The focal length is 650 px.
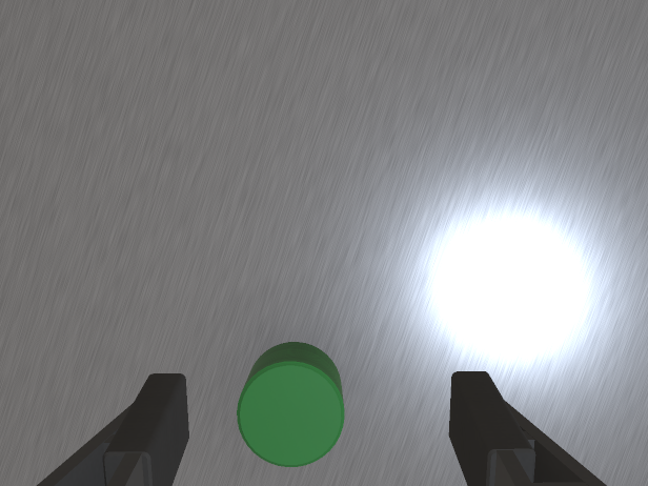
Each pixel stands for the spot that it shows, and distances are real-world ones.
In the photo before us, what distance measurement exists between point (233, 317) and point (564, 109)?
17.4cm

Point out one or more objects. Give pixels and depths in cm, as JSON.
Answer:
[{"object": "cylinder", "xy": [291, 405], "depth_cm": 25.5}]

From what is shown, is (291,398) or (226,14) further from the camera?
(226,14)

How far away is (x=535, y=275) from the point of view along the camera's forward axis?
29.3 centimetres

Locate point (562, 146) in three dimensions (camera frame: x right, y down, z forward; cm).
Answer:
(10.6, -4.3, 28.9)

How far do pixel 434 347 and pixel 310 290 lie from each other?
0.062 m

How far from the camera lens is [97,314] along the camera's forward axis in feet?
0.959

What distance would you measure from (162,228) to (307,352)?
0.086 meters

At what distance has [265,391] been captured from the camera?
0.254m

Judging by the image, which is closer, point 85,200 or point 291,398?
point 291,398

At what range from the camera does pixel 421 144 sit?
0.289 m

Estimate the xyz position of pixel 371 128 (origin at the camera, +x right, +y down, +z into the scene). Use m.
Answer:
(0.021, -0.051, 0.289)

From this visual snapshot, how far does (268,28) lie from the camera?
28.6 centimetres

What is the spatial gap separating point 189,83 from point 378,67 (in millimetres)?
84

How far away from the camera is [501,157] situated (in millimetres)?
290

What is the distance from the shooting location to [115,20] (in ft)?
0.936

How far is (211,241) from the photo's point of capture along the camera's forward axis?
0.954ft
